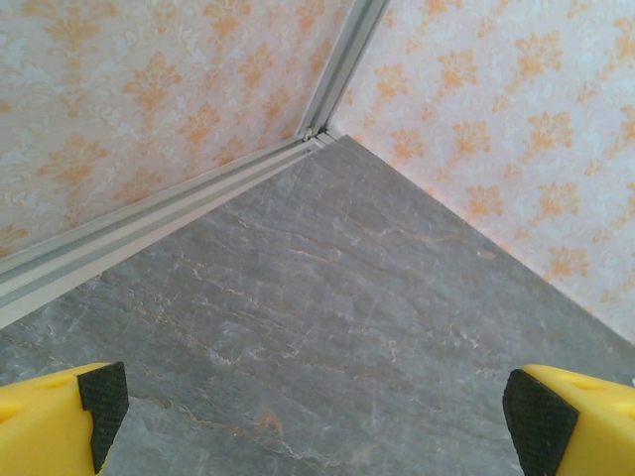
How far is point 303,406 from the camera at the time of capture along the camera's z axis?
29.6 cm

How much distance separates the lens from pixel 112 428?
89mm

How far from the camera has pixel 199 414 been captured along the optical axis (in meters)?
0.264

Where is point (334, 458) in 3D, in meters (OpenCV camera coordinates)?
(0.016, 0.158, 0.279)

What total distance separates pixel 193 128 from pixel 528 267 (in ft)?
1.629

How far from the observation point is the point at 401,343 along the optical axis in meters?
0.376

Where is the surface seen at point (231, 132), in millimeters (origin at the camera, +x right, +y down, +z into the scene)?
(-101, -133, 488)

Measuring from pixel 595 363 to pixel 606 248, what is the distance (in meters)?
0.153

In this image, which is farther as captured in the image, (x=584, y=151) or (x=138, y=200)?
(x=584, y=151)

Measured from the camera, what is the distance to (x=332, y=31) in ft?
1.704

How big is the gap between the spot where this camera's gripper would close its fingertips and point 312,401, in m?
0.227

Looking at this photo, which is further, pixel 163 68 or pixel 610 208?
pixel 610 208

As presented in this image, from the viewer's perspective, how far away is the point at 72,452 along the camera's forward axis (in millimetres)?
75

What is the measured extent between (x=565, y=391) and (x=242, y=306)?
282 millimetres

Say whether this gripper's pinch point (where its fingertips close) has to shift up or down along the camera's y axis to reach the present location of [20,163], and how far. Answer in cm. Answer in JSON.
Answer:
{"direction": "up", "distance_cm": 9.0}

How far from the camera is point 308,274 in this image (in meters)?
0.389

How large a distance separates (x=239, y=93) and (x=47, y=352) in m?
0.321

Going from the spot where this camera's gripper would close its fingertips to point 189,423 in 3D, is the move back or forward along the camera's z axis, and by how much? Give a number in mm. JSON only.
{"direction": "forward", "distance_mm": 163}

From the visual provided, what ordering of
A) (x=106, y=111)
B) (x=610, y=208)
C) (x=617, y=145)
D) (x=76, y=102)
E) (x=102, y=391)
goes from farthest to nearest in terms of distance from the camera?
(x=610, y=208) → (x=617, y=145) → (x=106, y=111) → (x=76, y=102) → (x=102, y=391)

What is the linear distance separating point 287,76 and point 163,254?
29.7 cm

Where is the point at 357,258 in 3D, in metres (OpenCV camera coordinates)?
(0.050, 0.021, 0.434)

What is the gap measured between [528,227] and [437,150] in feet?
0.564

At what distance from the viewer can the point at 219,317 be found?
0.318m

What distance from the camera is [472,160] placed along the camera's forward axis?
1.833ft

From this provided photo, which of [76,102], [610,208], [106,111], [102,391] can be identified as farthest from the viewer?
[610,208]

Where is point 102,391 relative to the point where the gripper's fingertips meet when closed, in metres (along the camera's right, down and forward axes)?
(-0.047, -0.001, -0.009)
